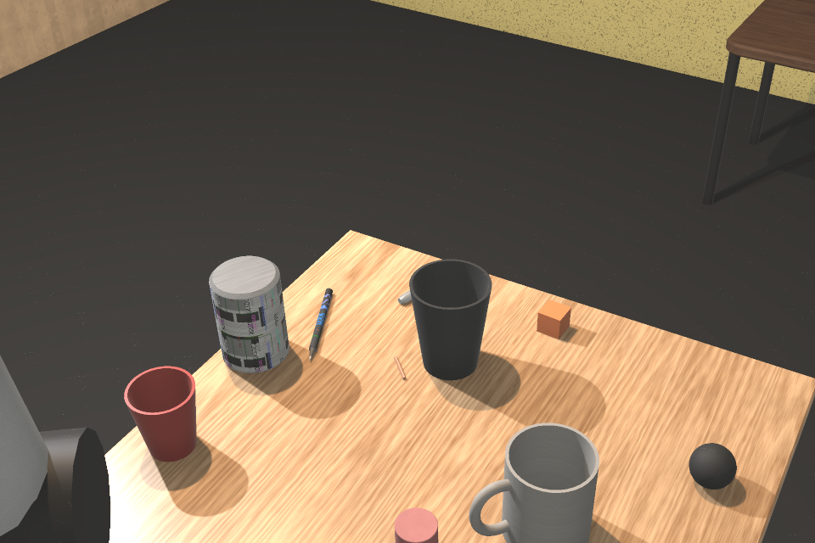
(1) Depth estimate for the cup seen at (168, 426), please. Measure in inches. Leave out the unit.
Solution: 36.9
(2) Which one is deeper in the image, point (224, 310) or point (326, 82)?
Solution: point (326, 82)
(3) I'm trying to figure out if the can seen at (250, 314) or point (139, 177) is closer to the camera. Which?
Solution: can seen at (250, 314)
